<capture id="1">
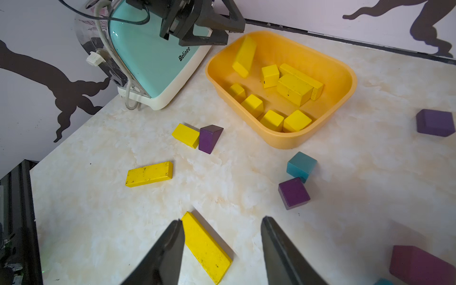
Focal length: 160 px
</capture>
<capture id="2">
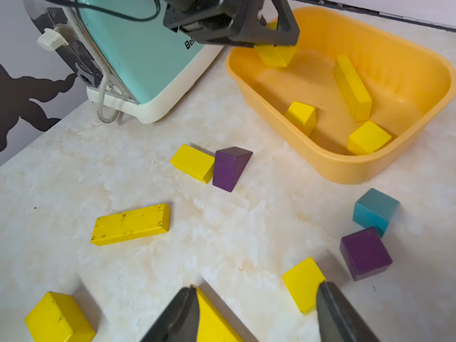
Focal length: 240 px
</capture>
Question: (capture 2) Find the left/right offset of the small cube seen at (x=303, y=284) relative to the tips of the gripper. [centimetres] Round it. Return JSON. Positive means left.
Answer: {"left_cm": -4}

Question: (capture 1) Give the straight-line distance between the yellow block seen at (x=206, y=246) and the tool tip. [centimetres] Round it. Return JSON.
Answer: {"estimate_cm": 15}

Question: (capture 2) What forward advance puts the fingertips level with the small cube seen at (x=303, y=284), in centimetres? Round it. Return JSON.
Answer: {"estimate_cm": 7}

